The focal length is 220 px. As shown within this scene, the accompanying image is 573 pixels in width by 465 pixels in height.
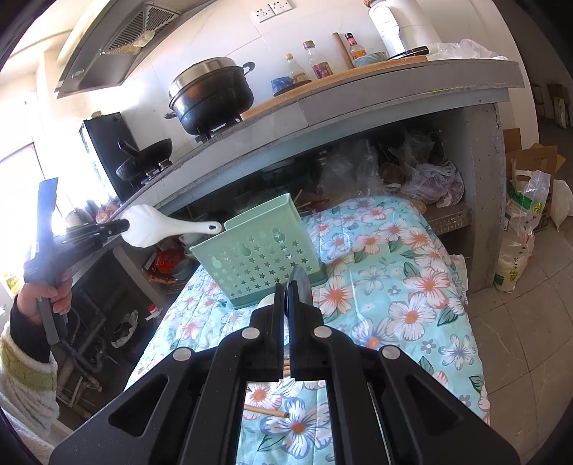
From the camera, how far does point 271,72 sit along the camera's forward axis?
2.515 ft

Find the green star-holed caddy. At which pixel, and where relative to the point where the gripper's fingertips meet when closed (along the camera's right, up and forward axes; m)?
(261, 254), offset (-0.034, 0.009, 0.202)

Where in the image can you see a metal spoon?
(299, 283)

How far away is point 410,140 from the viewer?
0.56 m

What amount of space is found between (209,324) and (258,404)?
0.20 metres

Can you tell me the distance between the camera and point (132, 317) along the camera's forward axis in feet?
3.19

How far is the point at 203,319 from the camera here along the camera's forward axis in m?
0.39

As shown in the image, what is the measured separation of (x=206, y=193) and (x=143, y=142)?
943 millimetres

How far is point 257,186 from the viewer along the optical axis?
0.96 metres

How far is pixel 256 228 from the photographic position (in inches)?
12.22

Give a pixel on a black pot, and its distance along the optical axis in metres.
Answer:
[211, 97], 0.537 metres

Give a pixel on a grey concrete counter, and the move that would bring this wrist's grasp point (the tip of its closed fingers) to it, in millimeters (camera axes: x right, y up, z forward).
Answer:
(394, 97), offset (206, 298, 185)

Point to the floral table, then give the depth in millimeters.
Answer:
(394, 286), 270 millimeters

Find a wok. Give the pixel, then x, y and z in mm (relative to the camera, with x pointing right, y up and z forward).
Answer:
[143, 165], at (-563, 286, 721)

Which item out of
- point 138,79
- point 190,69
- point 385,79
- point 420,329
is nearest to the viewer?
point 420,329

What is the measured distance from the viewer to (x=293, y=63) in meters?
0.69

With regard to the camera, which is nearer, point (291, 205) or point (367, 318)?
point (367, 318)

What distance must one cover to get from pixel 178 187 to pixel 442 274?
0.59 metres

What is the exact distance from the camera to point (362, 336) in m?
0.23

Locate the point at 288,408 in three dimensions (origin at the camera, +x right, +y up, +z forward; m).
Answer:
(0.005, -0.185, 0.184)

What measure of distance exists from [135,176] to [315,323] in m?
0.95

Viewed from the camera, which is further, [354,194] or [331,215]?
[354,194]

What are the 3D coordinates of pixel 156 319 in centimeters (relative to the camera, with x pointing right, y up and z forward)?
(-61.2, -40.1, 87.3)
